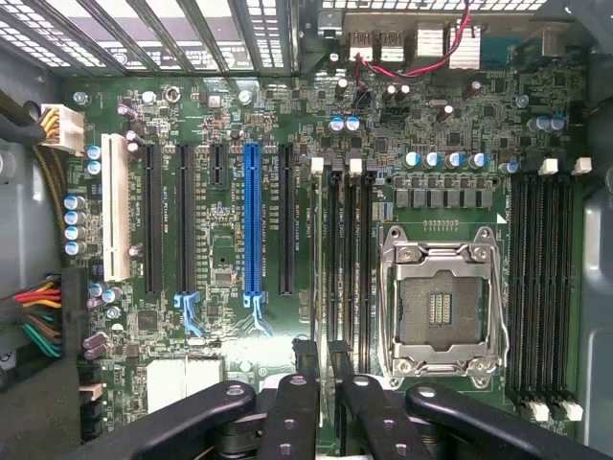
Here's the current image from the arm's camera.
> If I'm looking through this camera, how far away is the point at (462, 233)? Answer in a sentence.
The depth is 234 mm.
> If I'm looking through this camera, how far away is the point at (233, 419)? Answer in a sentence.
The depth is 92 mm.
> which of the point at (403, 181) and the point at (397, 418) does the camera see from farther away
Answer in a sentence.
It's the point at (403, 181).
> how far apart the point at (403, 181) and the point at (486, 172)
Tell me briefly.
Roughly 52 mm.
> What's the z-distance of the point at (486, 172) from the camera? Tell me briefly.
Close to 233 mm.
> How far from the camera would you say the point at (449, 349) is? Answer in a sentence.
The depth is 232 mm.
